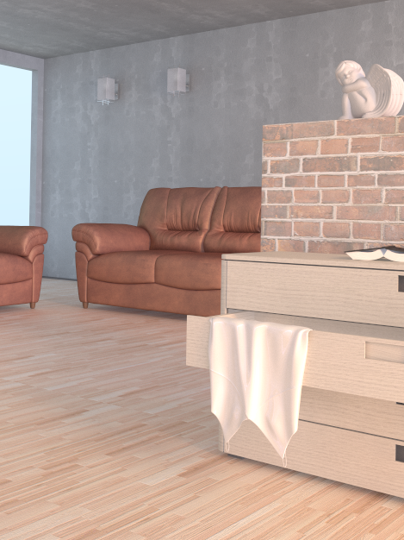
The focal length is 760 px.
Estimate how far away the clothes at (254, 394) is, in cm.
199.9
